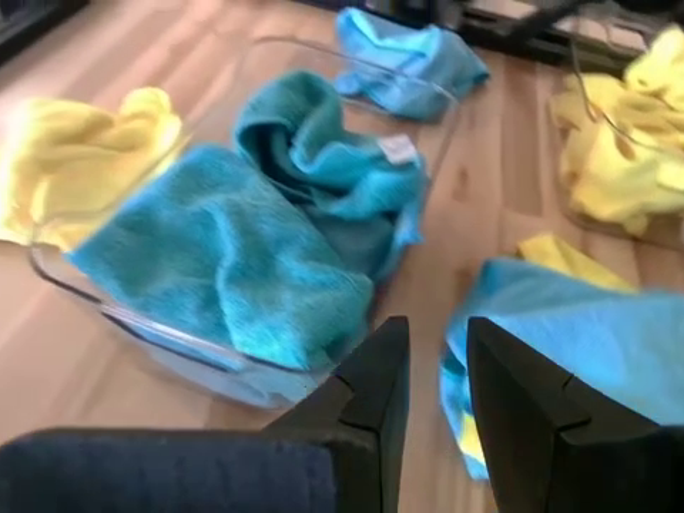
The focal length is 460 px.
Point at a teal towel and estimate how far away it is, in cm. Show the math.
Pixel: (428, 54)
Endpoints: (350, 56), (478, 84)
Size in the image = √((478 − 350)² + (84 − 56)²) = 131 px
True size ≈ 15.7 cm
Depth = focal length × true size / size in the image = 460 × 15.7 / 131 = 55.1 cm
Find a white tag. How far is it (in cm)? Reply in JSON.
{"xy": [399, 148], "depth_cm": 29.3}
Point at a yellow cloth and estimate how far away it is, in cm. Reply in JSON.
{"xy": [81, 151], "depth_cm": 36.0}
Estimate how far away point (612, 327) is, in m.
0.29
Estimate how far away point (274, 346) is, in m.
0.22
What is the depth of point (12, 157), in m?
0.33
